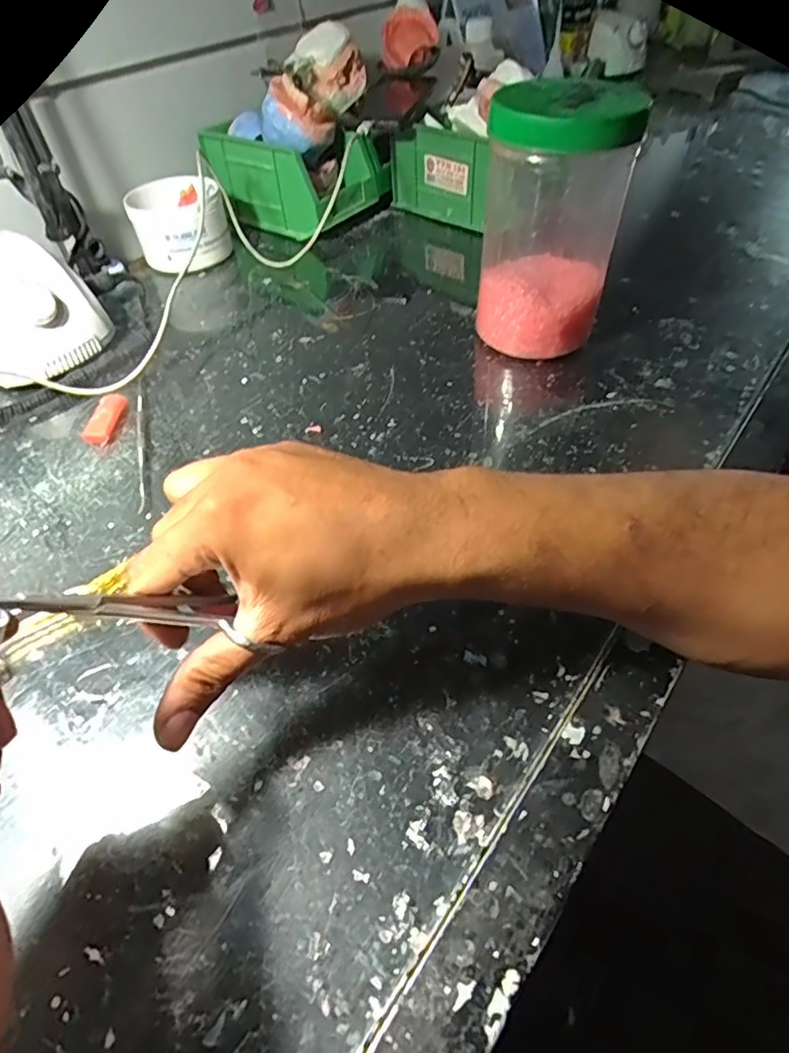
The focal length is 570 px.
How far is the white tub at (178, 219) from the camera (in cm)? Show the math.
Endpoints: (164, 178), (196, 273)
Actual size ≈ 10.1 cm
Size in the image = √((196 - 164)² + (273 - 178)²) = 100 px
Depth = focal length · actual size / size in the image = 570 · 10.1 / 100 = 57.6 cm
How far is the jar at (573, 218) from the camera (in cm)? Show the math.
Endpoints: (575, 78), (520, 359)
Actual size ≈ 20.7 cm
Size in the image = √((575 - 520)² + (359 - 78)²) = 286 px
Depth = focal length · actual size / size in the image = 570 · 20.7 / 286 = 41.3 cm
